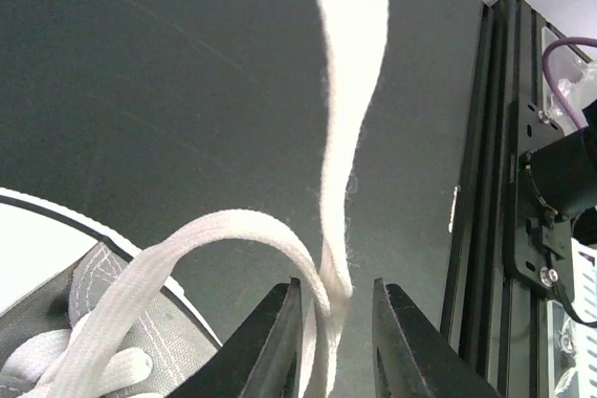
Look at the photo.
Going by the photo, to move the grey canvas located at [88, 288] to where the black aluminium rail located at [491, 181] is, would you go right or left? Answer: right
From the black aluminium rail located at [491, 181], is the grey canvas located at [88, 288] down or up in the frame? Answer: down
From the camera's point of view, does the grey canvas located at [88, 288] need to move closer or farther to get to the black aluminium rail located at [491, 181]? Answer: farther
